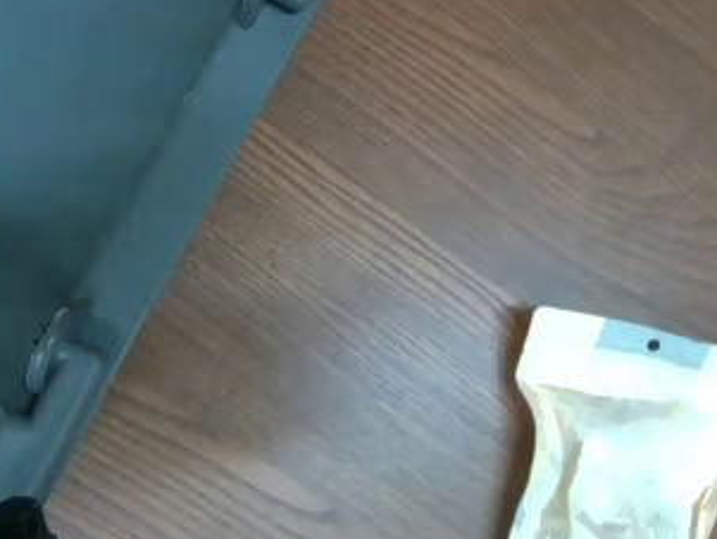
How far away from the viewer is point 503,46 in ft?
1.58

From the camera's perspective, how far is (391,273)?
1.512ft

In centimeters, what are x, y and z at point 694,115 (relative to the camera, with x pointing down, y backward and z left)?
(-10.2, -49.4, -22.3)

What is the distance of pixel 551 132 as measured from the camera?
481 mm

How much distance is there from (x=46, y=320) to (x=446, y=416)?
22.5 centimetres

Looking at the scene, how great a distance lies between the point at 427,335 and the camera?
460mm

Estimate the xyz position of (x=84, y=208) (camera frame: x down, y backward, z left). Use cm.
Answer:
(-3.2, -42.0, 14.2)

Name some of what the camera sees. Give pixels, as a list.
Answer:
- clear pouch (625,497)

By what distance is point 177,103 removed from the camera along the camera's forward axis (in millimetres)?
429

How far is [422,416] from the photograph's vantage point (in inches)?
17.91

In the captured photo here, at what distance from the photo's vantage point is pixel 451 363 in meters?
0.46

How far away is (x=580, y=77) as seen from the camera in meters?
0.49

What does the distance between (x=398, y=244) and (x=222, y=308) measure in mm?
108

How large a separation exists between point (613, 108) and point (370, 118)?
6.25 inches

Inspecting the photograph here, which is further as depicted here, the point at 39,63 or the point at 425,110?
the point at 425,110

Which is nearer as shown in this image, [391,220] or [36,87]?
[36,87]

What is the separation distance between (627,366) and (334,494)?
187mm
